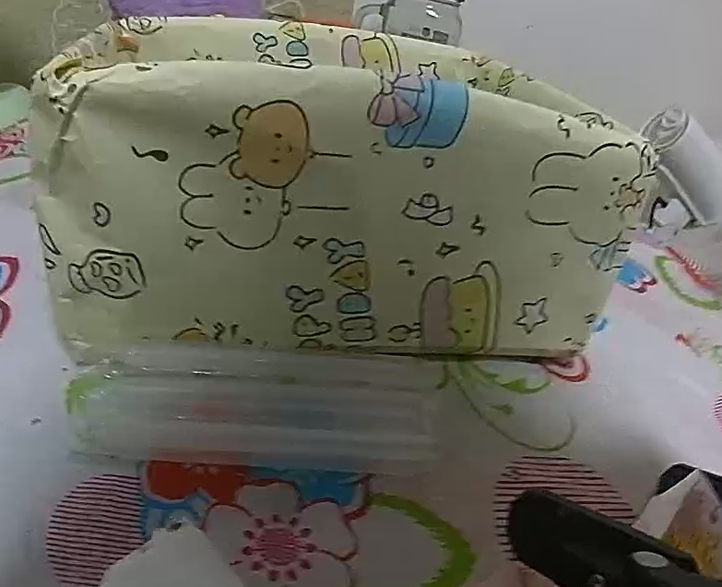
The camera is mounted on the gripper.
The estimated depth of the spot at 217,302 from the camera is 165 millimeters.
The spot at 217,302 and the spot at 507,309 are 99 millimeters apart.
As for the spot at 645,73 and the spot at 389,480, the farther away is the spot at 645,73.
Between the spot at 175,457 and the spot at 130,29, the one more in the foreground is the spot at 175,457.
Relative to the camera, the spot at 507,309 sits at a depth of 197 millimeters.
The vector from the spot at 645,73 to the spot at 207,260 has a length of 851 millimeters.
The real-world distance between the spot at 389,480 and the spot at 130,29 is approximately 231 millimeters.
